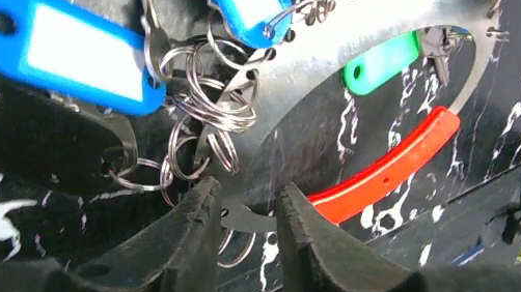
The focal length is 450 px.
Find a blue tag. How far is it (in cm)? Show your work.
Position in the image: (48, 45)
Endpoints: (52, 90), (86, 10)
Size in pixels = √((86 - 52)² + (90 - 10)²) = 87 px
Physical size ≈ 2.0 cm
Distance from the camera = focal length × physical size / size in pixels = 450 × 2.0 / 87 = 10.3 cm
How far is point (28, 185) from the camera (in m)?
0.117
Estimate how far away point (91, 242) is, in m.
0.135
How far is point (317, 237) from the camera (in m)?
0.091
